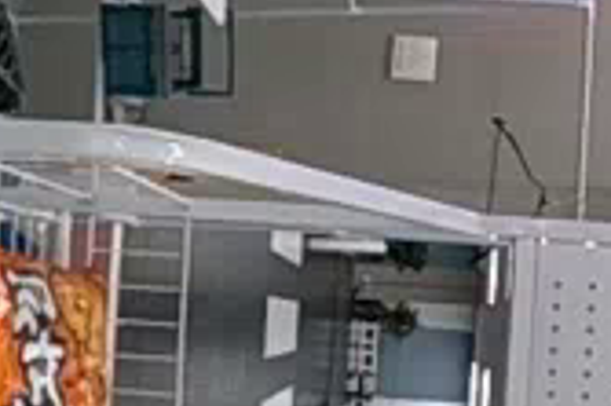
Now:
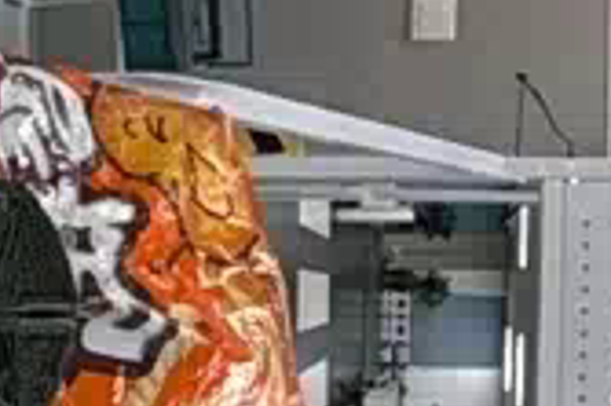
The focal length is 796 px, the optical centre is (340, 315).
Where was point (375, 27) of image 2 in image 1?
[355, 63]
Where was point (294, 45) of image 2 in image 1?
[275, 77]
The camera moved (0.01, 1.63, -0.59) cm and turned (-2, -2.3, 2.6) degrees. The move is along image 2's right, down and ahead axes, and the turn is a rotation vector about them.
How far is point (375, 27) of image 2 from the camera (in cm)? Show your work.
Same point in image 1: (355, 63)
Lens distortion: small
Without the rotation = (355, 63) rotated by (2, 2.3, -2.6) degrees = (375, 31)
Disparity in y = 31 - 27 = 4 px, too small to triangulate
Depth ≈ 220.2 cm
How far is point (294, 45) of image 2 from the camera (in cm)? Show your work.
Same point in image 1: (275, 77)
Lens distortion: small
Without the rotation = (275, 77) rotated by (2, 2.3, -2.6) degrees = (295, 50)
Disparity in y = 50 - 45 = 5 px, too small to triangulate
Depth ≈ 223.5 cm
